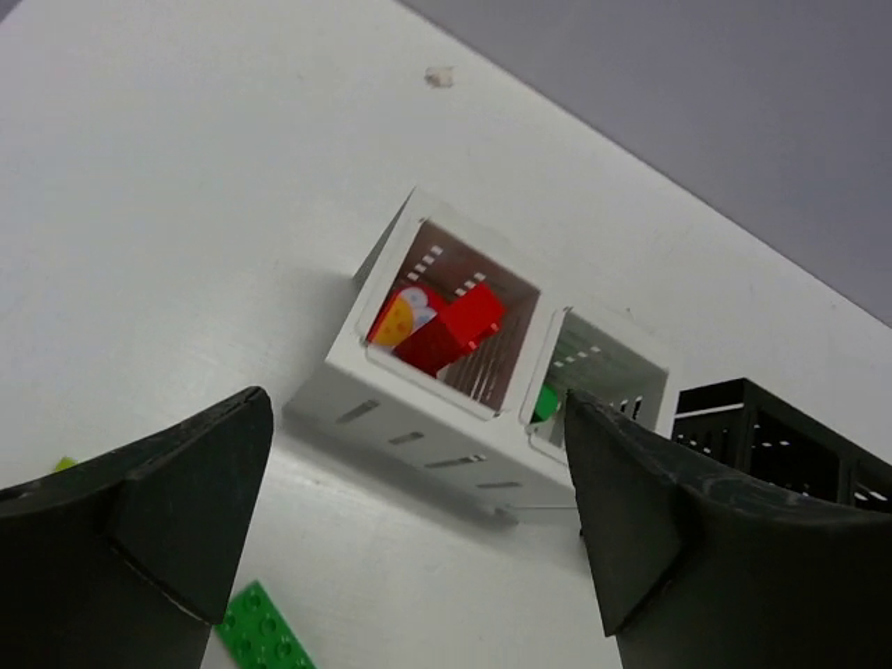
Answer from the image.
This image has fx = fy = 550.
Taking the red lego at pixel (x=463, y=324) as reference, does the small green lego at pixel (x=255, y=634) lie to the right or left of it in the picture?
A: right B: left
B

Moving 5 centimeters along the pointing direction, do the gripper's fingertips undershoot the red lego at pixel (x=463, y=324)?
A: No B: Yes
B

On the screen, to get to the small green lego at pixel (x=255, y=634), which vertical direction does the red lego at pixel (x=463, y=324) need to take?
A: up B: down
B

